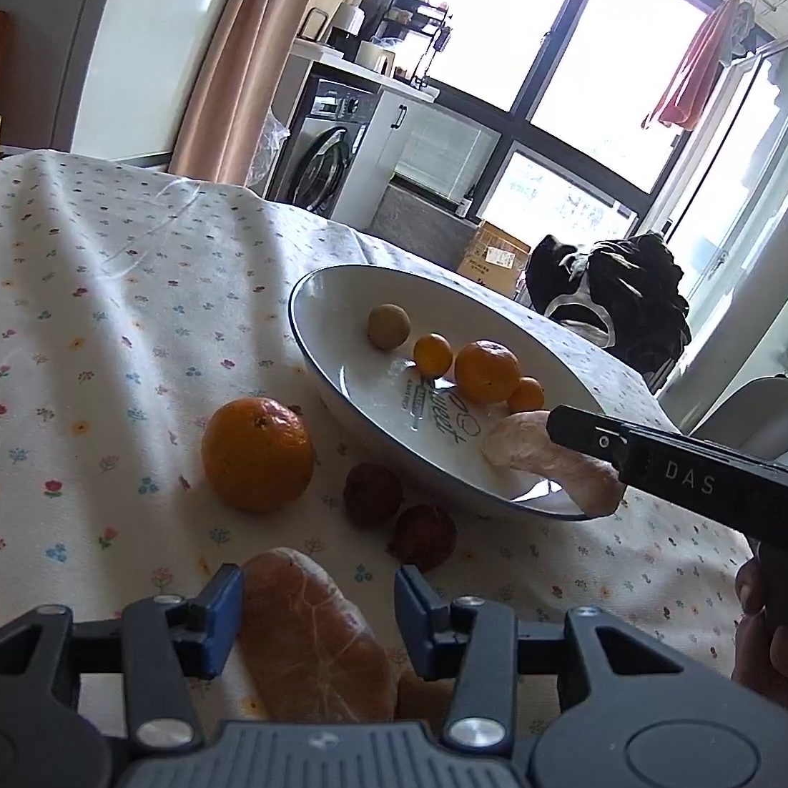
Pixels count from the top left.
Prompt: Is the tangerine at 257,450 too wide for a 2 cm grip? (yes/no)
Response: Yes

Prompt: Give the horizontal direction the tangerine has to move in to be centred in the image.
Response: right

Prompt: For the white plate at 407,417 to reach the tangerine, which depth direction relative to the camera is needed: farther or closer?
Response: closer

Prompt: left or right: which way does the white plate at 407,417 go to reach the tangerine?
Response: left

